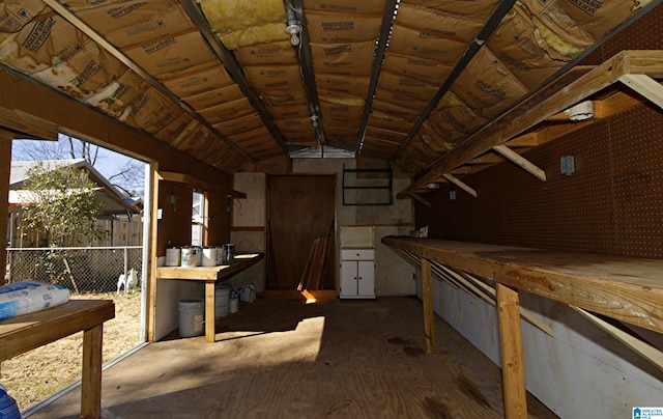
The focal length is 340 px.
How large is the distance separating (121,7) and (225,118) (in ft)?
7.15

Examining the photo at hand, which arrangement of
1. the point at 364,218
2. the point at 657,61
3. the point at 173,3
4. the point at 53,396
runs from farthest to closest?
the point at 364,218, the point at 53,396, the point at 173,3, the point at 657,61

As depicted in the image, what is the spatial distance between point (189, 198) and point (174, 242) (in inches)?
27.4

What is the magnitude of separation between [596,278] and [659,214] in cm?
91

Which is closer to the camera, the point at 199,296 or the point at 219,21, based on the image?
the point at 219,21

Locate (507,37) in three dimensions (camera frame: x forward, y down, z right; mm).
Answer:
(2139, -1083, 1109)

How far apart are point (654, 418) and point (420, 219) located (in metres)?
4.60

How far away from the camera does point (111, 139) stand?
10.4ft

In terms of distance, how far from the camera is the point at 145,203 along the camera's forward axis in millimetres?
3914

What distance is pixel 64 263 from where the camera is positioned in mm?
6418

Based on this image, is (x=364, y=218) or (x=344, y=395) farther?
(x=364, y=218)

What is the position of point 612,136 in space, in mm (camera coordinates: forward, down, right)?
(1834, -395, 1523)

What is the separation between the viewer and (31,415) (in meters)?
2.31

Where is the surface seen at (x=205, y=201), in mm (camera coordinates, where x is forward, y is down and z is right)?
(5414, -124, -2012)

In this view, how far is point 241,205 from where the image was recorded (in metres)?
6.43

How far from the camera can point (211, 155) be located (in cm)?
508

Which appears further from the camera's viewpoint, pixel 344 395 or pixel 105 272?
pixel 105 272

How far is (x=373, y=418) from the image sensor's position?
2312 millimetres

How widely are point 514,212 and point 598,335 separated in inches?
48.0

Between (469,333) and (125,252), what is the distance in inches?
213

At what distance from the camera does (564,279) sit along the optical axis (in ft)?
3.82

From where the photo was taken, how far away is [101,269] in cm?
695

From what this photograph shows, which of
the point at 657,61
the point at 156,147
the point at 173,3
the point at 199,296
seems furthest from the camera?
the point at 199,296
